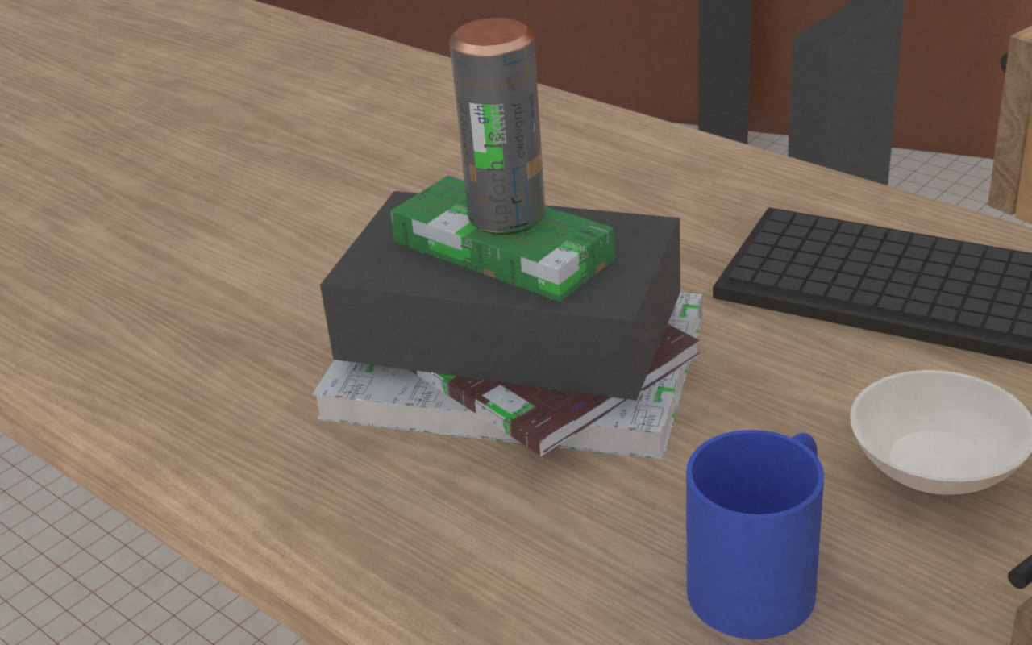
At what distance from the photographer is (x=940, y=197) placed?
2.871 meters

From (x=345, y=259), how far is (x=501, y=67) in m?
0.192

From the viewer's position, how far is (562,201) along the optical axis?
1.205 meters

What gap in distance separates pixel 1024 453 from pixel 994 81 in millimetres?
2256

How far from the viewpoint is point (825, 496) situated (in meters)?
0.865

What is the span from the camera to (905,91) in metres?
2.988

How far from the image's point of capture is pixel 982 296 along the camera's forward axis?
1006 millimetres

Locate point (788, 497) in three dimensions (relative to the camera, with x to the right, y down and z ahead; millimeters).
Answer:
(157, 101, 793)

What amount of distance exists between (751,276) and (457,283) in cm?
25.5

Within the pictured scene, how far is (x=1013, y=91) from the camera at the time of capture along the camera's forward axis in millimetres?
543

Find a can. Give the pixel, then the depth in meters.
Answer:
(499, 124), 0.867 meters

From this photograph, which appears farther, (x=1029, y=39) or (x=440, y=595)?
(x=440, y=595)

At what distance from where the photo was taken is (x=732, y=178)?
3.993 feet

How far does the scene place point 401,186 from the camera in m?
1.249

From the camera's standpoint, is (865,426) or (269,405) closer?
(865,426)

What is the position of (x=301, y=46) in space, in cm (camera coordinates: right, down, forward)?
(-24.1, -31.0, 154.5)

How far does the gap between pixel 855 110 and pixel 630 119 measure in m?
1.091

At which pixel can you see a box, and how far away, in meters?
[503, 319], 0.899 meters

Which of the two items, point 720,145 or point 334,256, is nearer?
point 334,256
